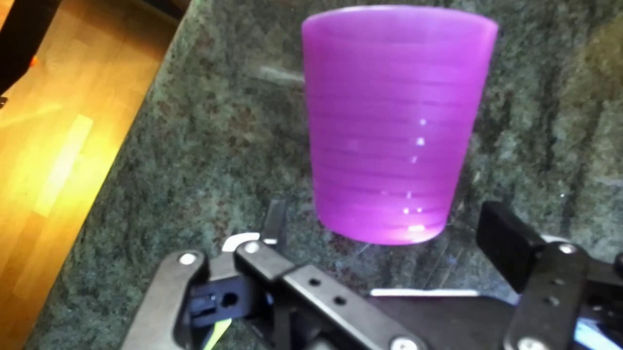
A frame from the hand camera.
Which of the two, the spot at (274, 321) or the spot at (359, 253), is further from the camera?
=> It would be the spot at (359, 253).
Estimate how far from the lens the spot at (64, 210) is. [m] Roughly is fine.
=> 1.12m from the camera.
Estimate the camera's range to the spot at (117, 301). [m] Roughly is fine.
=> 0.19m from the camera.
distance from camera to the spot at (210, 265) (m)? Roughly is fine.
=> The depth is 0.11m.
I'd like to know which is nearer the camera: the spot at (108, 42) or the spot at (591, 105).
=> The closer one is the spot at (591, 105).
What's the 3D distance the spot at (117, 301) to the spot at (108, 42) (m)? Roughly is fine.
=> approx 1.13m
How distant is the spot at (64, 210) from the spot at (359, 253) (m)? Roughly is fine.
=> About 1.24m.
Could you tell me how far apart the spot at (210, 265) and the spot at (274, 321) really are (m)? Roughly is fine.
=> They're about 0.03m apart.
